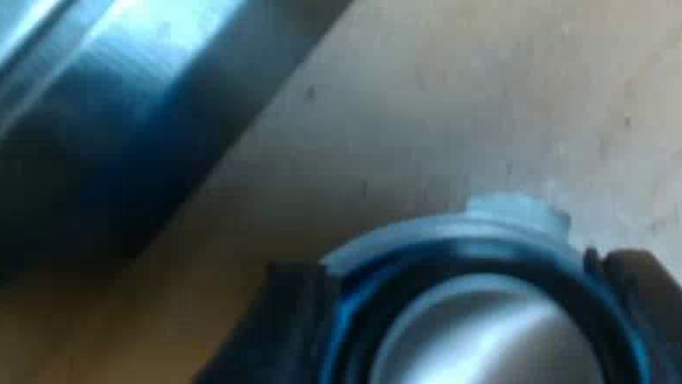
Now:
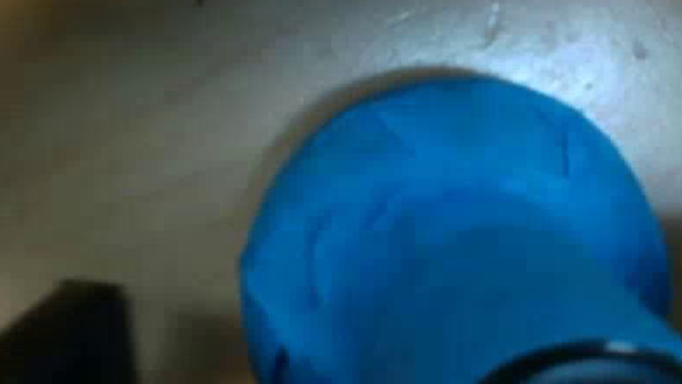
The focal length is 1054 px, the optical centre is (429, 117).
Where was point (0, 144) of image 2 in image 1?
out of view
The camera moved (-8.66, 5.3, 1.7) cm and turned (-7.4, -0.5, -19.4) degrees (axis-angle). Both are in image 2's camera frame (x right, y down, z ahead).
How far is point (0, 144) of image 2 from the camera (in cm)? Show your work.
In image 1: out of view, so can't triangulate
Depth: about 12.7 cm
